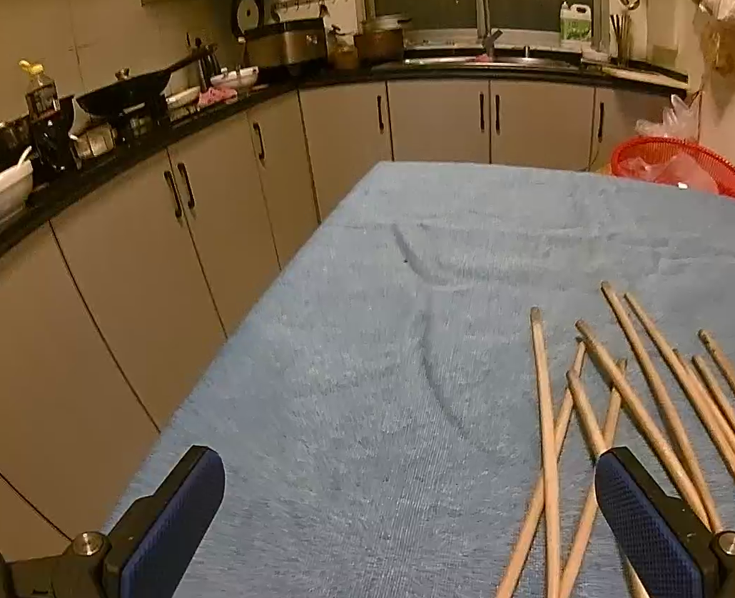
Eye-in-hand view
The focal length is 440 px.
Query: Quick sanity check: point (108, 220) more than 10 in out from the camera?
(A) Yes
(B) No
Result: (A)
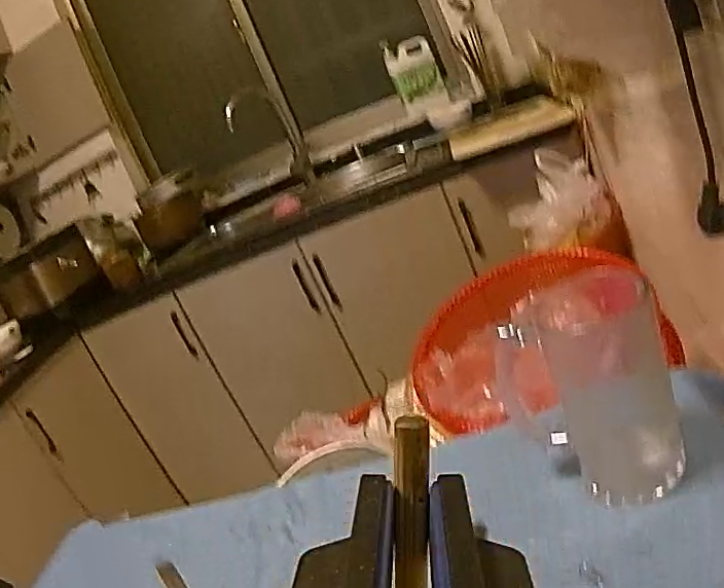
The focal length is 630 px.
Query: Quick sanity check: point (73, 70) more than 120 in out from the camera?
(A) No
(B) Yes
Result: (A)
